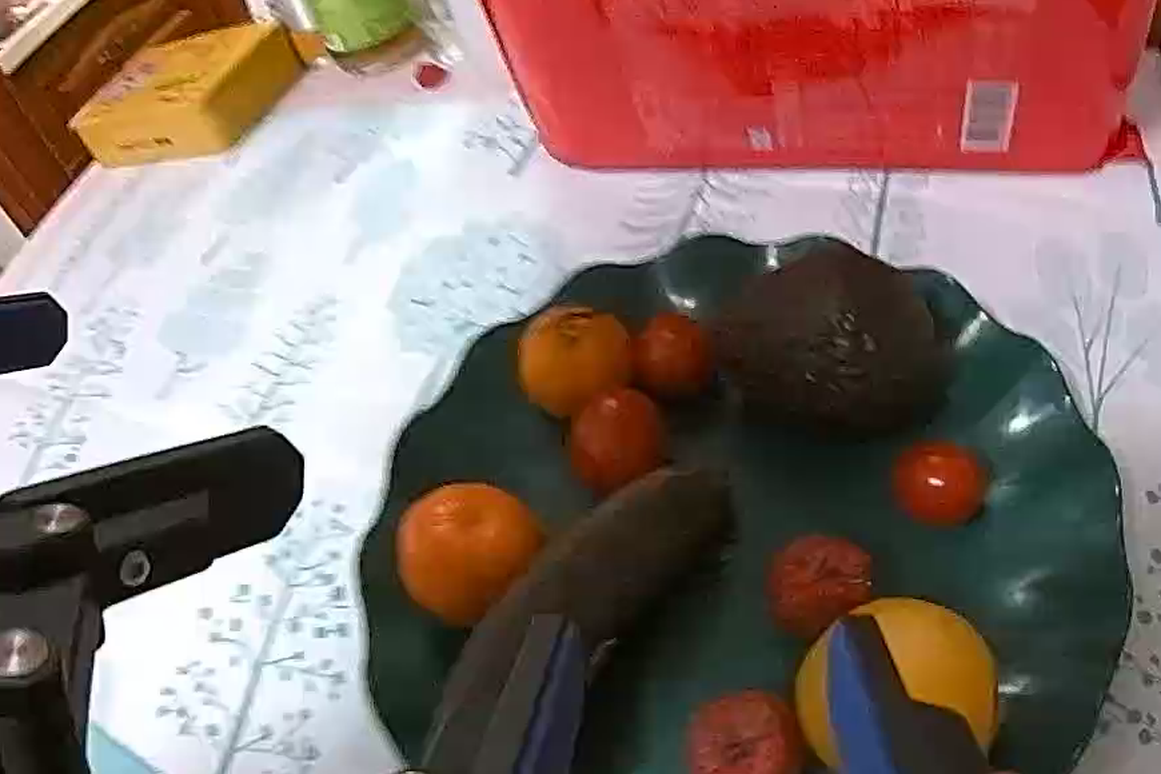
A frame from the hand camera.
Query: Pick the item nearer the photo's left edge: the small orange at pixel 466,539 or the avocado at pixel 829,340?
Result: the small orange
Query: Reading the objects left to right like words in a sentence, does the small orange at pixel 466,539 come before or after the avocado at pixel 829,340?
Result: before
